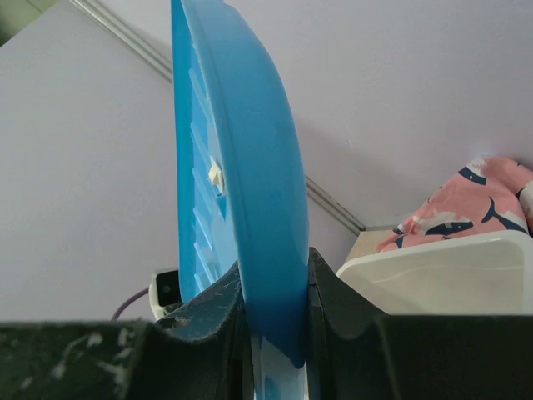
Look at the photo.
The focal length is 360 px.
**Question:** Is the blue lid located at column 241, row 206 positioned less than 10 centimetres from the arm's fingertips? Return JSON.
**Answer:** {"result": true}

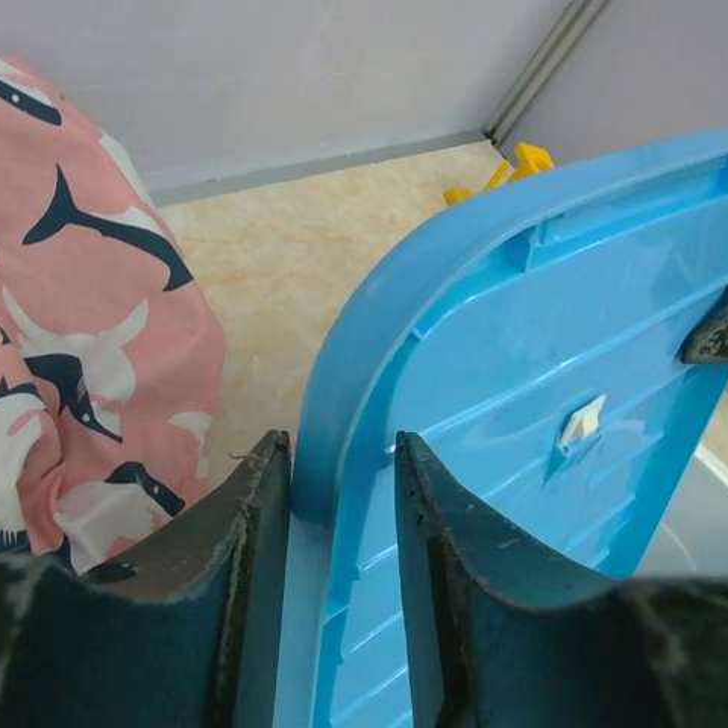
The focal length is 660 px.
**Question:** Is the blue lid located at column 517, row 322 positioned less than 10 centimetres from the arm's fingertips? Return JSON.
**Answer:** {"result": true}

